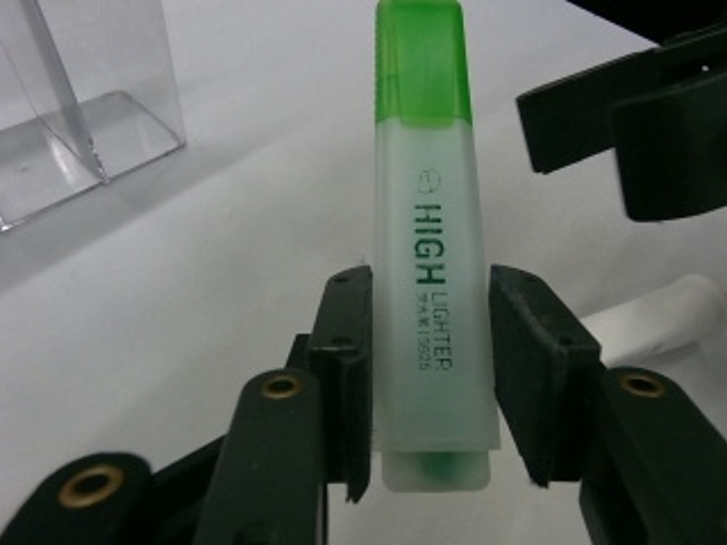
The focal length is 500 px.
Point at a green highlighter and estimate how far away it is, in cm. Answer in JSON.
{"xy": [435, 409], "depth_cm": 8.1}
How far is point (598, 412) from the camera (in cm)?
6.7
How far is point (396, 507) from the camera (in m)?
0.15
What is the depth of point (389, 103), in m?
0.10
